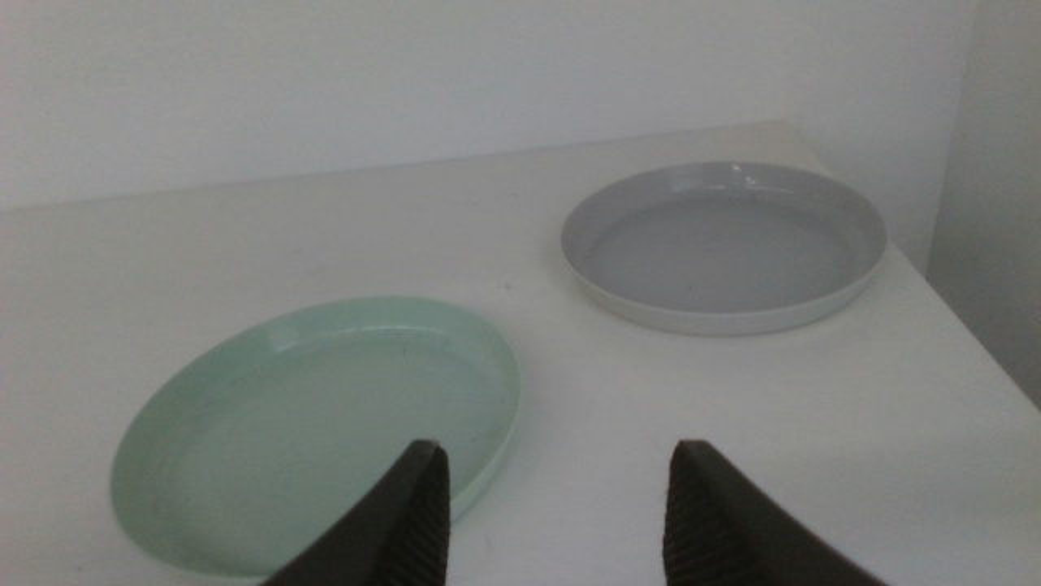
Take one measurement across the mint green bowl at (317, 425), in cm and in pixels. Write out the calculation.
Real span ~ 18.6 cm
Opposite edges: (110, 498), (518, 368)
Span in the image = sqrt((518 - 110)**2 + (498 - 368)**2) = 428 px
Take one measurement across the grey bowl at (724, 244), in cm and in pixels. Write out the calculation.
Real span ~ 18.3 cm
Opposite edges: (561, 248), (885, 248)
Span in the image = 885 - 561 = 324 px
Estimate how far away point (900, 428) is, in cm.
32.0
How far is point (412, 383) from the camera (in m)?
0.378
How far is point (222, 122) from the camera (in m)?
0.615
